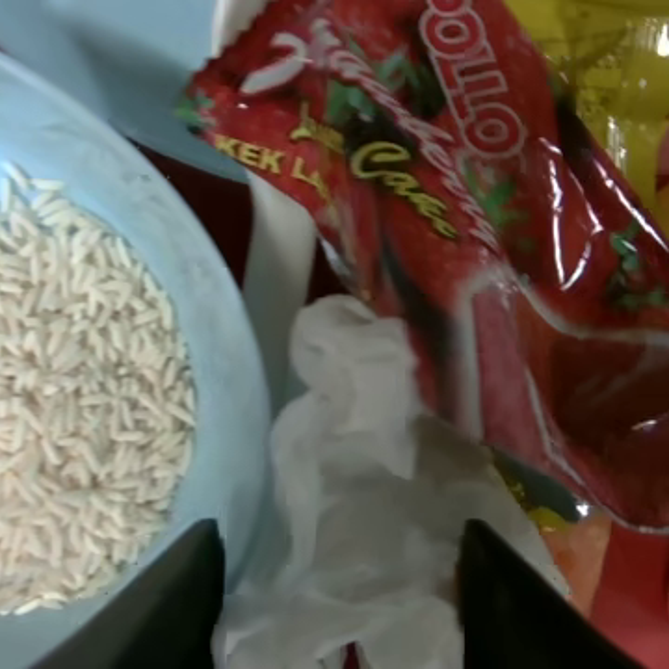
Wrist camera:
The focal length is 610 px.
Would the yellow wrapper at <643, 58> have to shift right in the image to move horizontally toward the red wrapper at <532, 262>? -> no
If the camera wanted to lean toward the red wrapper at <532, 262>, which way would it lean, left or right? -> right
If an outpainting tool extended the scene outward past the yellow wrapper at <643, 58>, away from the crumpled white tissue at <365, 446>, which border would grow, right or left? -> right
